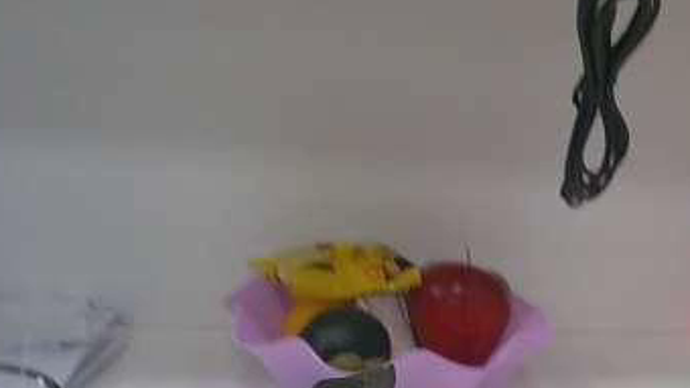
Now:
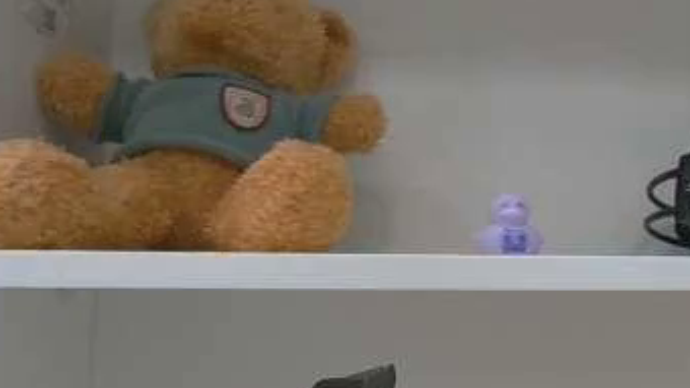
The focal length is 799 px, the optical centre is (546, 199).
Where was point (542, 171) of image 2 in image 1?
out of view
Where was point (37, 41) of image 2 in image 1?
out of view
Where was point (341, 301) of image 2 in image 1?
out of view
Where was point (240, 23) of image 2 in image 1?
out of view
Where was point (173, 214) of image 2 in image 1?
out of view
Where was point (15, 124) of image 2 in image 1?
out of view
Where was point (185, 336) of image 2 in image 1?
out of view
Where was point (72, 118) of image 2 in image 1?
out of view
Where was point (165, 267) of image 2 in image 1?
out of view
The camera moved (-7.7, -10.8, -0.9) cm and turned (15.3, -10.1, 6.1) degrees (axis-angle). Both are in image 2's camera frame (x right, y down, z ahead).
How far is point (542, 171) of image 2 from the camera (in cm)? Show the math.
Same point in image 1: out of view, so can't triangulate
Depth ≈ 66.1 cm
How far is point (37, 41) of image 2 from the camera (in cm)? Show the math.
Same point in image 1: out of view, so can't triangulate
Depth ≈ 51.7 cm
